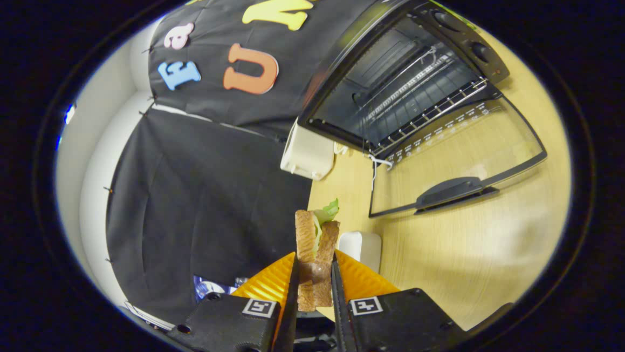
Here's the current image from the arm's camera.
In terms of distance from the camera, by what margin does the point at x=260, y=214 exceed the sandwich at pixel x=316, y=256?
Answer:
From the camera, the point at x=260, y=214 is more distant than the sandwich at pixel x=316, y=256 by 77.5 centimetres.
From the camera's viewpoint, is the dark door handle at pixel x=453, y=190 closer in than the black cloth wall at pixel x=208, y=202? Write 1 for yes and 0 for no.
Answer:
1
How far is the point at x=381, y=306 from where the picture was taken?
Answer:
The distance from the camera to the point at x=381, y=306 comes out to 4.9 centimetres.
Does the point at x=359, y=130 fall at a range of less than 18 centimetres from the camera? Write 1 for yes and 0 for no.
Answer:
0
